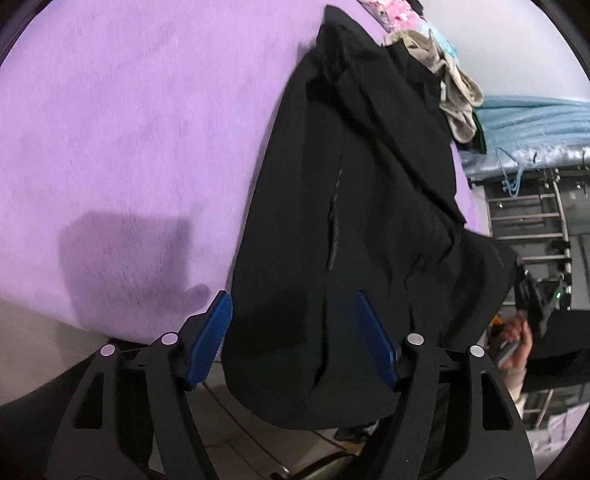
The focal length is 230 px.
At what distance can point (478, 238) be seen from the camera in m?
0.316

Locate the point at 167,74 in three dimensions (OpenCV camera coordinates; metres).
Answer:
(-0.086, -0.115, 0.109)

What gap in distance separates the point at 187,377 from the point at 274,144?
156 millimetres

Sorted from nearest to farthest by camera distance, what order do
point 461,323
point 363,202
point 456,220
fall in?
point 363,202 → point 461,323 → point 456,220

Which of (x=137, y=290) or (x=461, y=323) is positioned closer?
(x=137, y=290)

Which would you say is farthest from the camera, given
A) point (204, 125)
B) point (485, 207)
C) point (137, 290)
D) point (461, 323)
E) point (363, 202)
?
point (485, 207)

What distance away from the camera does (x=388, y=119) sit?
239 mm

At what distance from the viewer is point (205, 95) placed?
0.130 metres

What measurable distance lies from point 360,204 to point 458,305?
0.264m

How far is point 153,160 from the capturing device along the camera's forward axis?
0.370 feet

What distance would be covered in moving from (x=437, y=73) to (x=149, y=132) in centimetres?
70.7

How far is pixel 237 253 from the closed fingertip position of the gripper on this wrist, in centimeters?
5.2

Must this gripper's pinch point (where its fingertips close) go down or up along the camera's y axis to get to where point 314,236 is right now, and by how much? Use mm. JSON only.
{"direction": "up", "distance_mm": 38}

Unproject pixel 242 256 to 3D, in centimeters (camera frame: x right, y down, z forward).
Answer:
(-3.3, 1.0, 15.2)

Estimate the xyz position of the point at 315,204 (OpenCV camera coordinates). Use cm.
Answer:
(1.9, -3.0, 18.4)

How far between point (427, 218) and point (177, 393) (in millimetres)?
309

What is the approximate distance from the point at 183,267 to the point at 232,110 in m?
0.115

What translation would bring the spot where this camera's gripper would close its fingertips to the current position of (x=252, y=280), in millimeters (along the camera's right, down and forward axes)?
(-26, -8, 22)

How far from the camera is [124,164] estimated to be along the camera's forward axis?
0.329 ft

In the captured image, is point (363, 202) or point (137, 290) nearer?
point (137, 290)

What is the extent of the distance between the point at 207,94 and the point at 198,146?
42 millimetres

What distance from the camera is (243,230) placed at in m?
0.158

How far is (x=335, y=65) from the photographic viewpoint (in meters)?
0.186

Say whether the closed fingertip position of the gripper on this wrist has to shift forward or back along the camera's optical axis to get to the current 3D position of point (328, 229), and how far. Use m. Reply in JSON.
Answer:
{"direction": "forward", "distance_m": 0.063}

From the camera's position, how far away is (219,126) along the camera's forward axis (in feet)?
0.456

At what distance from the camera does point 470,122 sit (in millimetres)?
608

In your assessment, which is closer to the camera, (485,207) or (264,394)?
(264,394)
